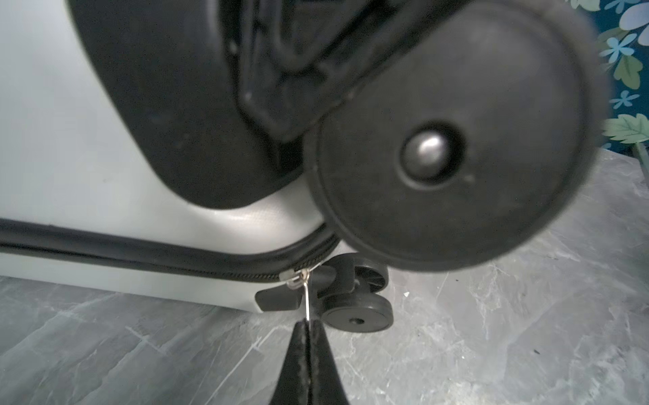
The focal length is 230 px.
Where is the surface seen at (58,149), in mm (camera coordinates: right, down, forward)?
(-83, -17, 74)

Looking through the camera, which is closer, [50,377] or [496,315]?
[50,377]

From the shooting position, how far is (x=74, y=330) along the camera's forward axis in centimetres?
19.7

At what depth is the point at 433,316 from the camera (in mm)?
217

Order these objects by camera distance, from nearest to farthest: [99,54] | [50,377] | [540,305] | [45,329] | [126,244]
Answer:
[99,54] < [126,244] < [50,377] < [45,329] < [540,305]

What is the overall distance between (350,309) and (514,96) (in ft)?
0.510

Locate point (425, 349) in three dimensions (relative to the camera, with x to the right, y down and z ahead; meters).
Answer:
(0.098, 0.119, 0.198)

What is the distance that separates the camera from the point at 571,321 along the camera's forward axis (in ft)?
0.720

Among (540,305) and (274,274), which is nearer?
(274,274)

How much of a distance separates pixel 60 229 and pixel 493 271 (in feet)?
1.154

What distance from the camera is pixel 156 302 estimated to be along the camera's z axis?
215mm

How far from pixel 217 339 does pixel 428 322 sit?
19.2 cm

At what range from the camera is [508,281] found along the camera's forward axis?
9.60 inches

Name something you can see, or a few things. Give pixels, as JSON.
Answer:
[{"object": "black spinner wheel", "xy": [457, 140]}, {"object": "black zipper", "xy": [176, 270]}]

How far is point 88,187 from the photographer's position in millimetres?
83

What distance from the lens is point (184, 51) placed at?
52 mm

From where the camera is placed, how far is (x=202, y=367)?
0.183m

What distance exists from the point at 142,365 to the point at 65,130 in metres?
0.193
